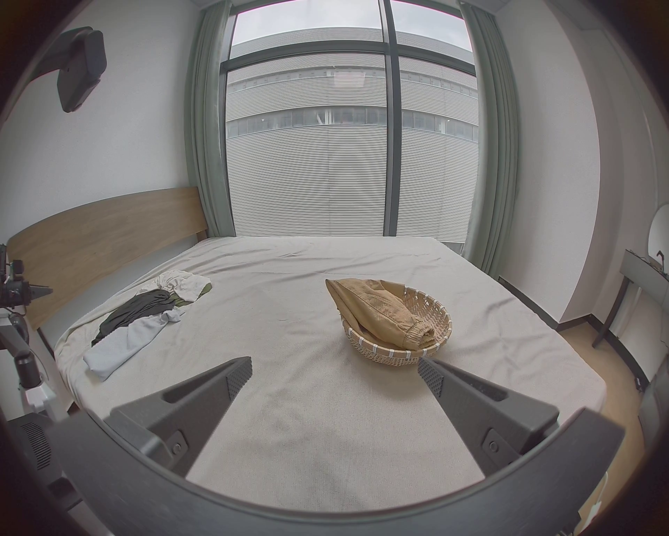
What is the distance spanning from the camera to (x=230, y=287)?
2.222ft

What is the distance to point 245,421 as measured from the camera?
9.53 inches

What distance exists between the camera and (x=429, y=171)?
119.3 centimetres

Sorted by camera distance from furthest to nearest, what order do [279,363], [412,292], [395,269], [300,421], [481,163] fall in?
[481,163], [395,269], [412,292], [279,363], [300,421]

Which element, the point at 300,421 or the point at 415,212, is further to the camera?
the point at 415,212

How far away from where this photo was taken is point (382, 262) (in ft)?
2.900

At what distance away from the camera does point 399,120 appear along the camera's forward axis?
1038 millimetres

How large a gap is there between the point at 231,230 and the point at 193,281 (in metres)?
0.936

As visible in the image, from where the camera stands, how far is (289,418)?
0.837 feet

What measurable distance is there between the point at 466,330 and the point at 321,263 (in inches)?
25.68

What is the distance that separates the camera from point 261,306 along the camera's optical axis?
565 mm

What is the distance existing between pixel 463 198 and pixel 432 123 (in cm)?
64.5

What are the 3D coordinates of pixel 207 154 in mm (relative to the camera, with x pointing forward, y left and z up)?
(1098, 1004, 907)

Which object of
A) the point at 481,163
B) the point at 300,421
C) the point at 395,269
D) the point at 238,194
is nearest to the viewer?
the point at 300,421

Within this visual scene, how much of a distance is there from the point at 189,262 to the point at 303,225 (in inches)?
36.01

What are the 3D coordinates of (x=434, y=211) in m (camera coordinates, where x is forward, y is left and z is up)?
(1.309, -0.819, 0.464)

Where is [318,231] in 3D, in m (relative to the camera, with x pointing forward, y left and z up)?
(1.522, 0.131, 0.318)

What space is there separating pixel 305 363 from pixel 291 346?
2.60 inches

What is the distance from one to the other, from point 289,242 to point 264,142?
2.928 ft

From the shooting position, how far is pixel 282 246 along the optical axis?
1.158m

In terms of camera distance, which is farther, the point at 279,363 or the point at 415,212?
the point at 415,212

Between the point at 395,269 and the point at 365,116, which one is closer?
the point at 395,269

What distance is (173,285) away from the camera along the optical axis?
59.9cm
